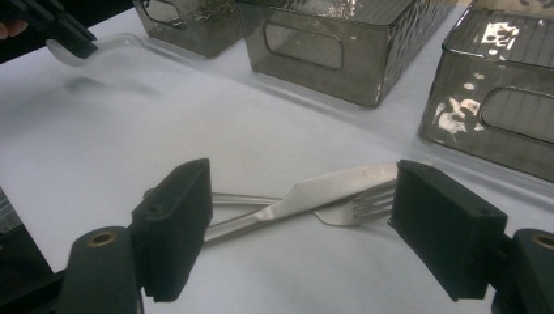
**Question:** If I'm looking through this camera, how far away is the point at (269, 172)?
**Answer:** About 22.5 cm.

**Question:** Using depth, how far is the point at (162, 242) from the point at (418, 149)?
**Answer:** The distance is about 21.0 cm.

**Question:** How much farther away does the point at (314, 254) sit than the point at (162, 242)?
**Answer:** Around 11.3 cm deeper.

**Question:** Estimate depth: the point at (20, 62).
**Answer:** 40.6 cm.

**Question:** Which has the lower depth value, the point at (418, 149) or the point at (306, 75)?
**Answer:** Looks like the point at (418, 149).

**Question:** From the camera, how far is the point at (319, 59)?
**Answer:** Estimated at 25.1 cm.

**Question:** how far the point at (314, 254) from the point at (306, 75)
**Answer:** Around 17.1 cm.

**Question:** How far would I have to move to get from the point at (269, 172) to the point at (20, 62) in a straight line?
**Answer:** About 43.3 cm, straight-line.

